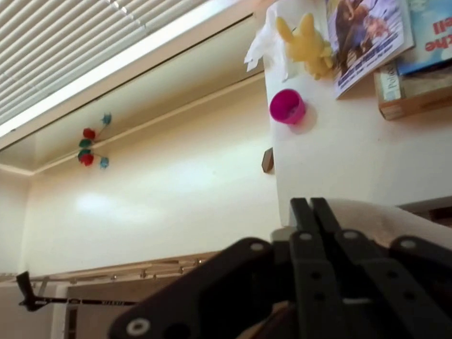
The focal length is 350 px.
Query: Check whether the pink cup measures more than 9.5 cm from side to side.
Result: no
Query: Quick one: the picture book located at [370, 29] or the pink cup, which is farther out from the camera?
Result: pink cup
